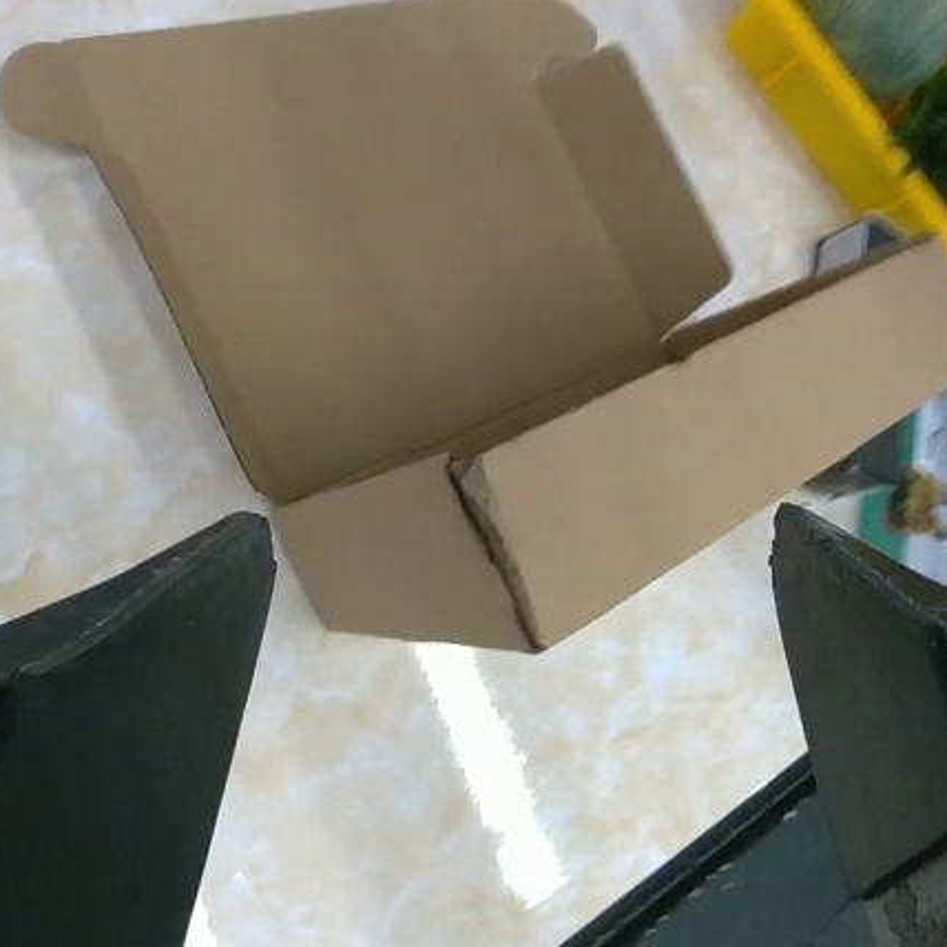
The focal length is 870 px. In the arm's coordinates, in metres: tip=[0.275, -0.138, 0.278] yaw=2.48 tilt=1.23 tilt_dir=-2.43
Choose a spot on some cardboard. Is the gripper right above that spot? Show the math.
Cardboard: at (419, 222)
Spot straight below the gripper: (234, 629)
Gap right in the picture ~ 0.075 m
Gap up in the picture ~ 0.217 m
Picture right, in the arm's axes = (cos(yaw), sin(yaw)) = (cos(2.48), sin(2.48)) = (-0.789, 0.614)
Picture up, in the arm's axes = (-sin(yaw), cos(yaw)) = (-0.614, -0.789)
Move = gap right * picture right + gap up * picture up = 0.075 * (-0.789, 0.614) + 0.217 * (-0.614, -0.789) = (-0.192, -0.125) m
Target = tip + move = (0.275, -0.138) + (-0.192, -0.125) = (0.083, -0.263) m
Length of the move = sqrt((-0.192)**2 + (-0.125)**2) = 0.229 m
Lined up (within 0.02 m)? 0.229 >= 0.02, so no
